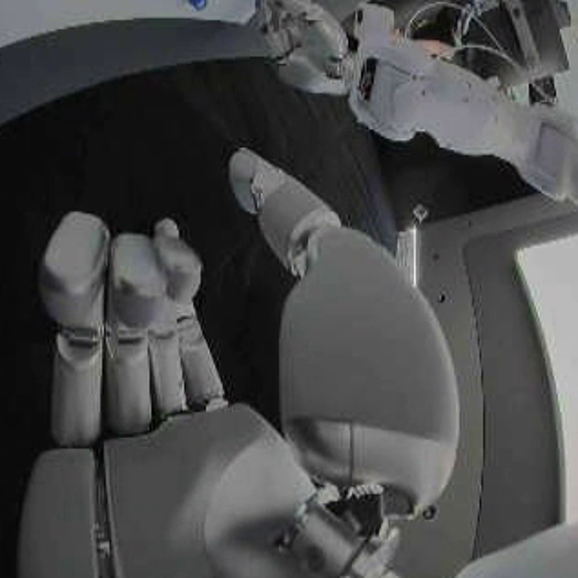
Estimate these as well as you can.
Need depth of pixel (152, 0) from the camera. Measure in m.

It's about 0.152 m away.

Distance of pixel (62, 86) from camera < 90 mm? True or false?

false

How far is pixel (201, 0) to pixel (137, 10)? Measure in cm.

Looks like 7.1 cm.

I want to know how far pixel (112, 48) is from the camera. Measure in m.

Around 0.171 m.

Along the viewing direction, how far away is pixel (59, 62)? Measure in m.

Roughly 0.125 m from the viewpoint.

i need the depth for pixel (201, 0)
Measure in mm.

Somewhere near 180 mm.

